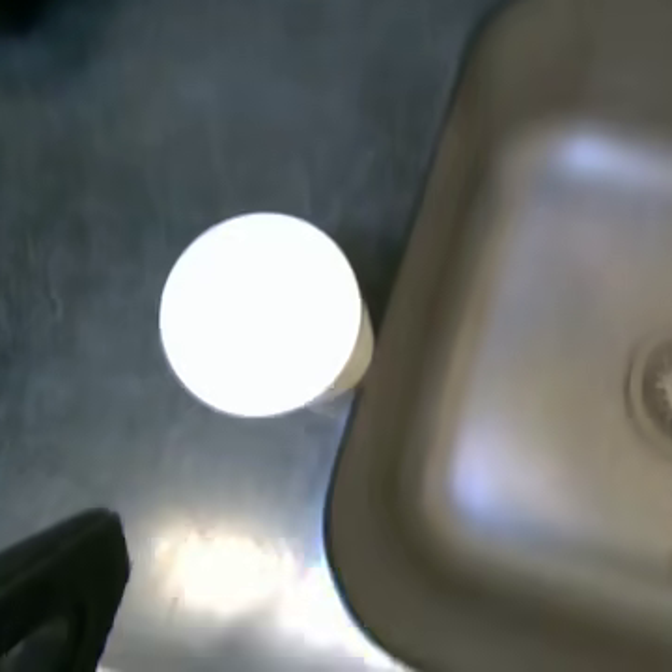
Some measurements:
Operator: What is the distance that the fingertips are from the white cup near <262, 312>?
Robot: approx. 139 mm
